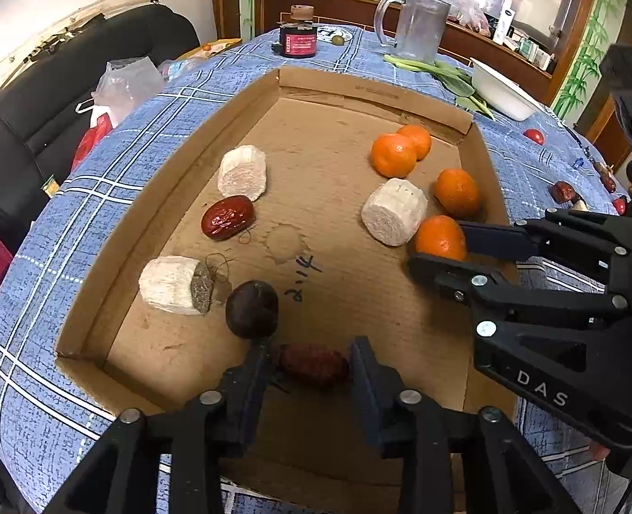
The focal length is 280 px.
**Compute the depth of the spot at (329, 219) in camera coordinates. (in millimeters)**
171 mm.

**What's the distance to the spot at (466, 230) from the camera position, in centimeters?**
14.4 cm.

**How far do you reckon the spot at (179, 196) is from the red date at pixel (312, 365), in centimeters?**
13.1 cm.

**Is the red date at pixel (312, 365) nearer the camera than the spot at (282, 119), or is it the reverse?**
The red date at pixel (312, 365).

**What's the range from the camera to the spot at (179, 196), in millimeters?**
160 mm.

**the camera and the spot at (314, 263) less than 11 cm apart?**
No.

